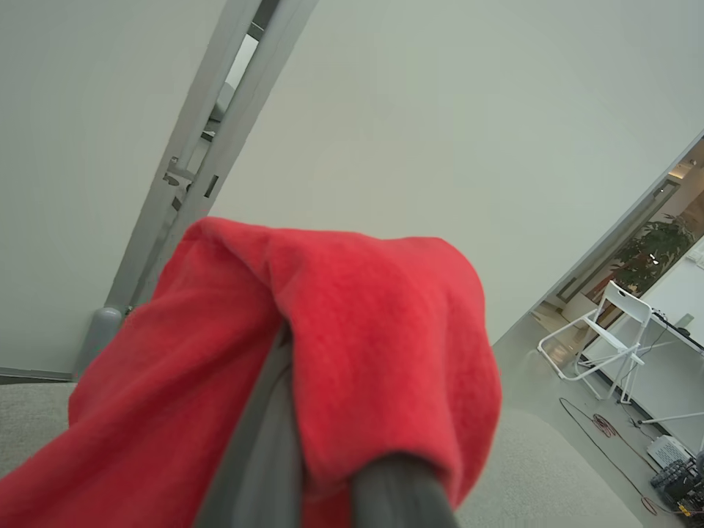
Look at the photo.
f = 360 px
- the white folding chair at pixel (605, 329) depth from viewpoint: 332.4 centimetres
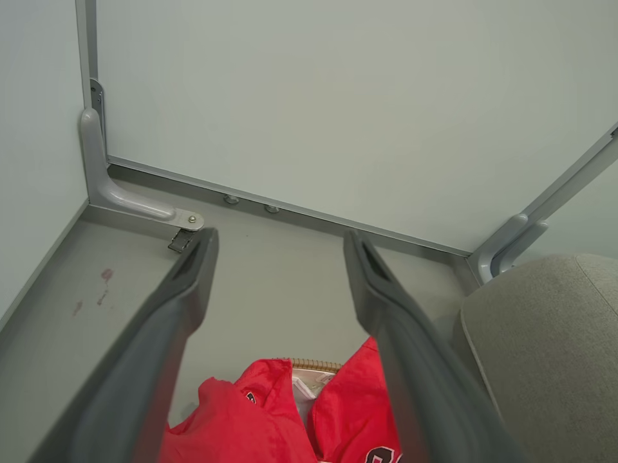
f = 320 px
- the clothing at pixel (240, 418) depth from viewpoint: 32.0 centimetres
